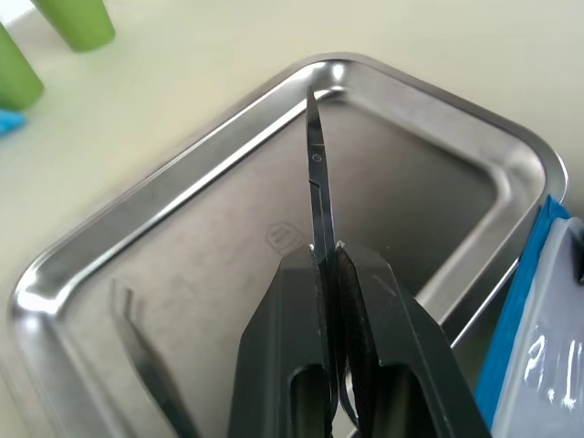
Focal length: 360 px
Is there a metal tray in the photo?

Yes, there is.

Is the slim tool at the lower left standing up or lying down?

Lying down

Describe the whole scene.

A shiny metal tray with rounded corners sits on a pale surface, with a dark, slim tool lying in it at the lower left. Dark gripper jaws reach in from the bottom edge around a thin, pointed metal instrument. Green objects are at the upper left, and a clear and blue plastic item is at the right edge.

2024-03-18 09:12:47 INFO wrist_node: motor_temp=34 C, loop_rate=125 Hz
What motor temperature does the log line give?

34 C

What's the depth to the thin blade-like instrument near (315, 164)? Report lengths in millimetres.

109 millimetres

